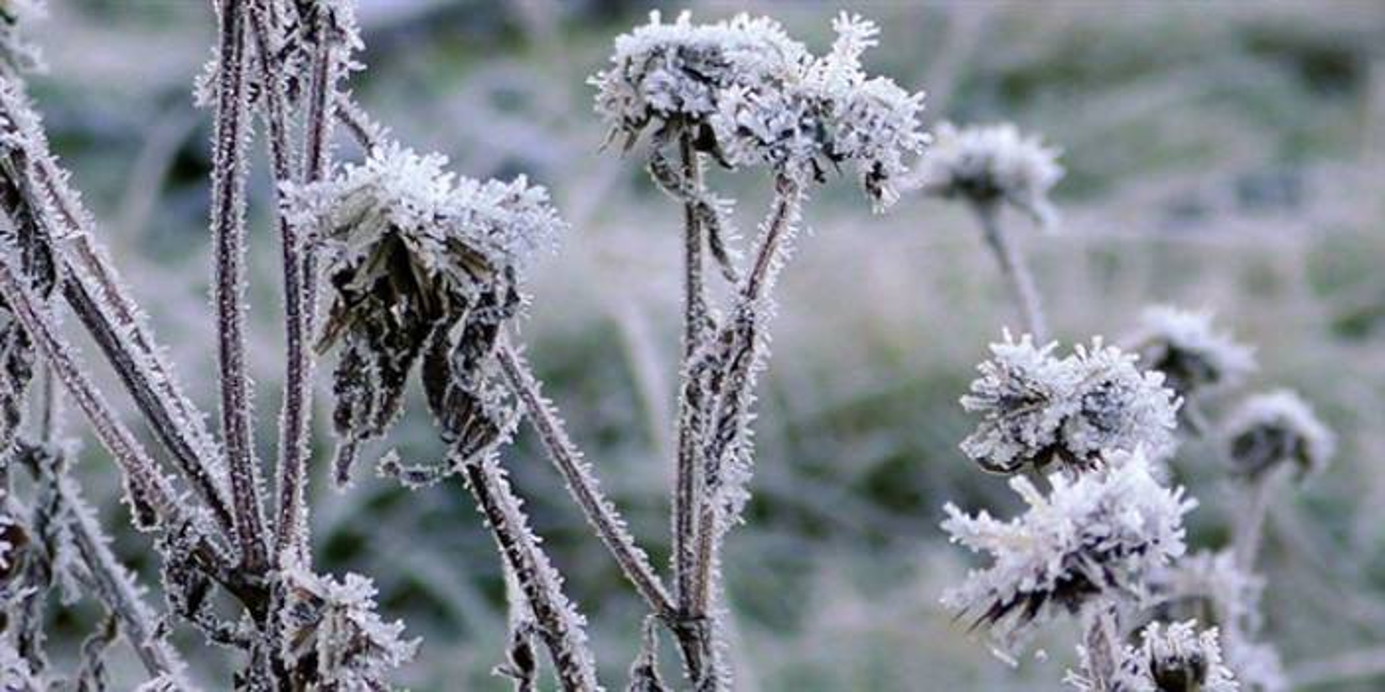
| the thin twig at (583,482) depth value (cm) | 41.4 |
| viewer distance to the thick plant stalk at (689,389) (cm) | 40.7 |
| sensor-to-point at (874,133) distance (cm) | 39.2 |
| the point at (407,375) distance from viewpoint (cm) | 37.9 |
